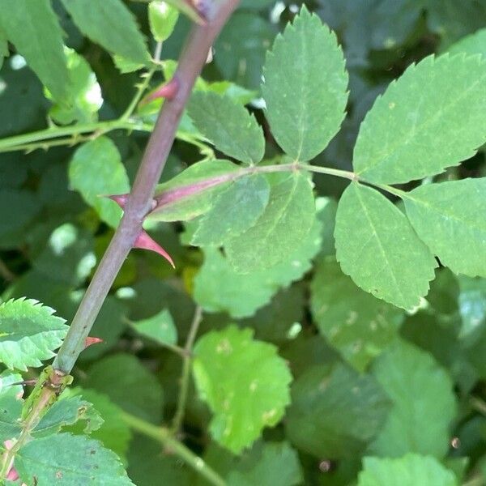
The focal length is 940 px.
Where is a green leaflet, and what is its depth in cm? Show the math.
Pixel: (305, 87)
Edge pixels: (302, 160), (305, 8)
Size in the image = √((305 − 302)² + (160 − 8)²) = 152 px
Physical size ≈ 2.7 cm
Distance = focal length × physical size ÷ size in the image = 940 × 2.7 ÷ 152 = 16.7 cm
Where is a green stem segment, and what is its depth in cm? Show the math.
Pixel: (186, 372)
Edge pixels: (175, 433), (198, 305)
Size in the image = √((198 − 175)² + (433 − 305)²) = 130 px
Physical size ≈ 3.5 cm
Distance = focal length × physical size ÷ size in the image = 940 × 3.5 ÷ 130 = 25.3 cm
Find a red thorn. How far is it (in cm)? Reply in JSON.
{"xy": [151, 246], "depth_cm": 15.1}
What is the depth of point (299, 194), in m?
0.17
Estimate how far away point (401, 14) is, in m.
0.27
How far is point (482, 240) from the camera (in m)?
0.17
